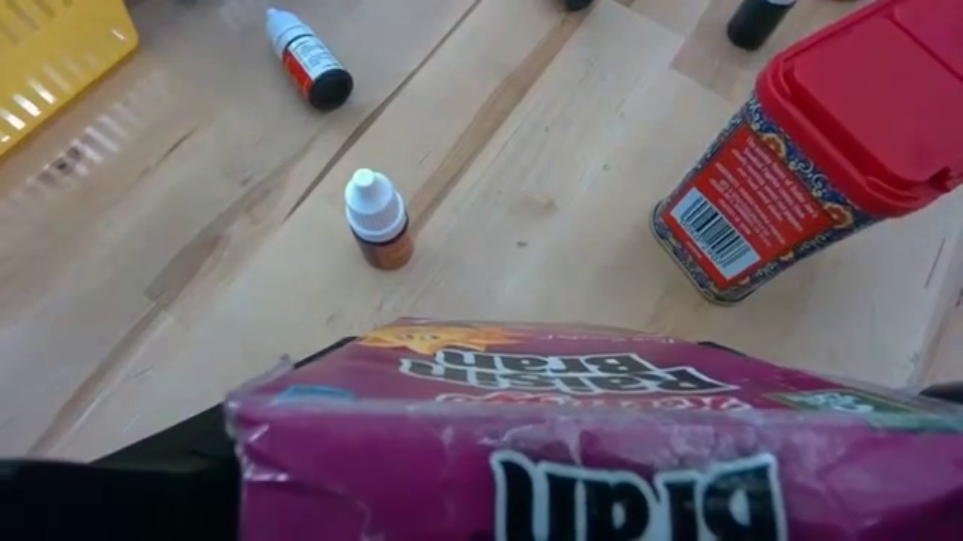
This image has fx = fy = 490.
Is the yellow tray at <68, 38> left or right of the gripper, and by how much?
left: 16.0 cm
What is the remaining forward travel for the fingers to reach the yellow tray at <68, 38>?
about 9.4 cm
Can you confirm the jaws are lined up with the red Smoked Paprika tin at <834, 155> to within 4.6 cm? Yes or no?
no
How much approach distance remains between the fingertips and the red Smoked Paprika tin at <834, 155>?
about 1.5 cm
